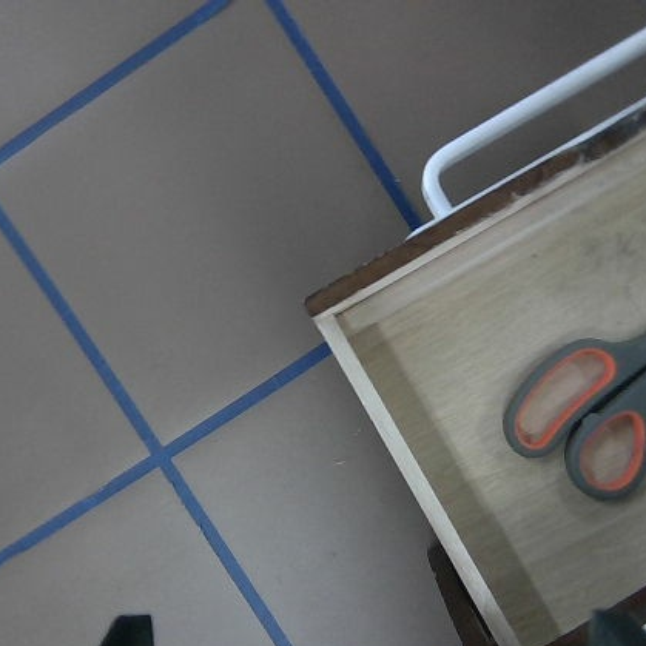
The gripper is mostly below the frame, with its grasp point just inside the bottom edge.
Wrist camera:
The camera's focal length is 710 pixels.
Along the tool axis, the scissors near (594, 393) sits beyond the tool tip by 22.6 centimetres.
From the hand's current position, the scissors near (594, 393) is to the right.
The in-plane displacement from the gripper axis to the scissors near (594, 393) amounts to 13.9 centimetres right and 2.2 centimetres up.
